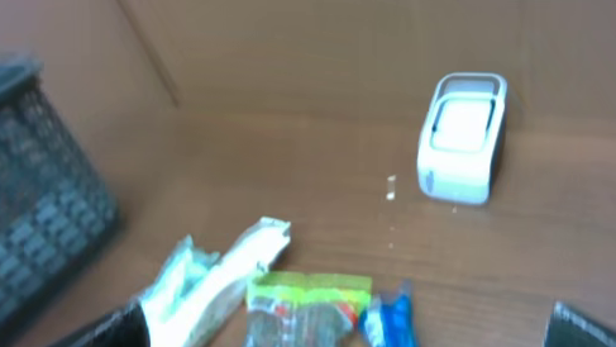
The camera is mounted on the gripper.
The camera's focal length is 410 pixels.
Operator: Robot, how far are your fingertips from the white rounded-square plastic scanner, in centimetres? Leave out the unit.
Robot: 45.0
Operator: Report the distance the blue foil packet lies ahead of the fingertips along the gripper's heading. Use centimetres. Leave out the unit.
Robot: 21.6
Operator: left or right of the jaws: the blue foil packet
Robot: right
